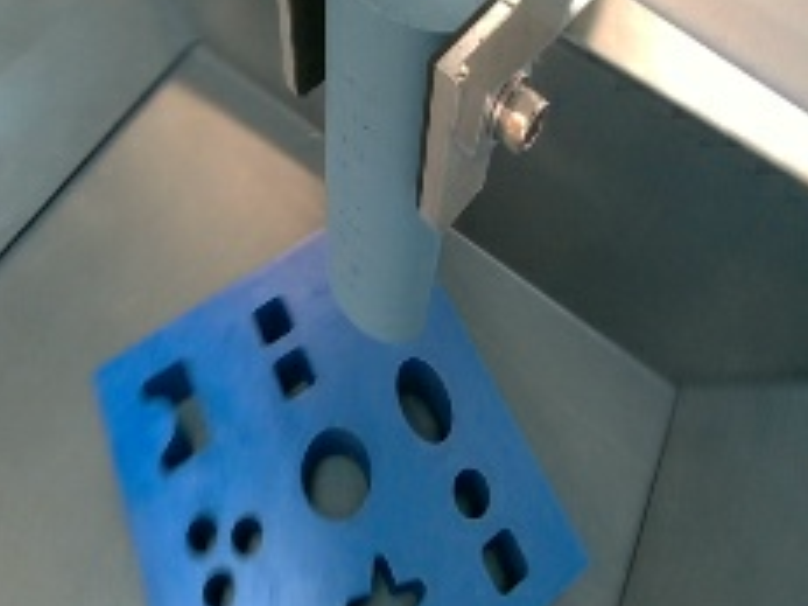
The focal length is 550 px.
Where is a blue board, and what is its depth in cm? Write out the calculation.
Pixel: (232, 429)
Edges: (147, 586), (499, 400)
Size in pixels = √((499 - 147)² + (586 - 400)²) = 398 px
True size ≈ 22.8 cm
Depth = focal length × true size / size in pixels = 550 × 22.8 / 398 = 31.5 cm
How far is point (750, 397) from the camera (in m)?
0.366
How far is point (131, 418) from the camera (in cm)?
34.6
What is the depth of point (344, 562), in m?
0.314
